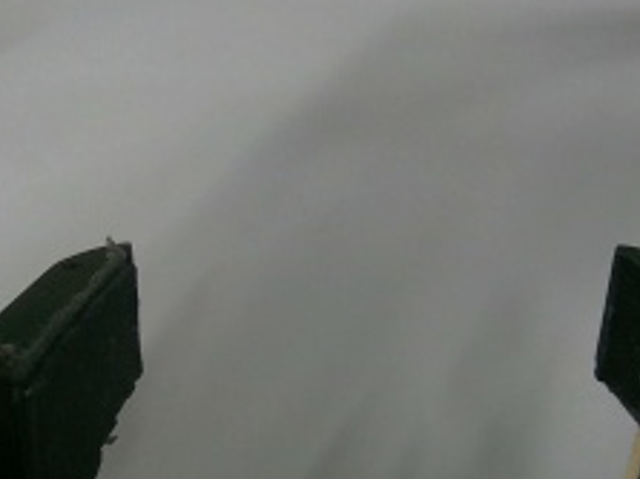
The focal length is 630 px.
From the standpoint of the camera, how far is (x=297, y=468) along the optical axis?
0.467 ft

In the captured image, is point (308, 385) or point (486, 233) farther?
point (486, 233)

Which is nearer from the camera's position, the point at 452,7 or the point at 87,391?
the point at 87,391

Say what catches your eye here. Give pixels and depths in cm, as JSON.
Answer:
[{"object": "bare white sheet", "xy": [282, 113], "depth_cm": 22.1}]

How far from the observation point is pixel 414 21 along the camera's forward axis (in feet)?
0.829

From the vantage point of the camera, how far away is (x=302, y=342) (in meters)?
0.163

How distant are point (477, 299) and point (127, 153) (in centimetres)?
12.5

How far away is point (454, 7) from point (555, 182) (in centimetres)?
10.2

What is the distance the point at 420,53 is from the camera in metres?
0.239

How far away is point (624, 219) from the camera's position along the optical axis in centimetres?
18.4

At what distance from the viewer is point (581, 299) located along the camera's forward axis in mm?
168

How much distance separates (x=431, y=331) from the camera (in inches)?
6.43

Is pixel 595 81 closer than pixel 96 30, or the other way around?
pixel 595 81

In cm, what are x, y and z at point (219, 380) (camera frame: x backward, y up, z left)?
(-15.7, -3.6, 2.5)

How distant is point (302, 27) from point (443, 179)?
99mm

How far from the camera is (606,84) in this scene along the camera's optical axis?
223 millimetres

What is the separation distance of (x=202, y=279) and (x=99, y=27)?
14.4cm

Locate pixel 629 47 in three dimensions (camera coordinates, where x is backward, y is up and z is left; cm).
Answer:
(-23.6, 7.3, -11.7)
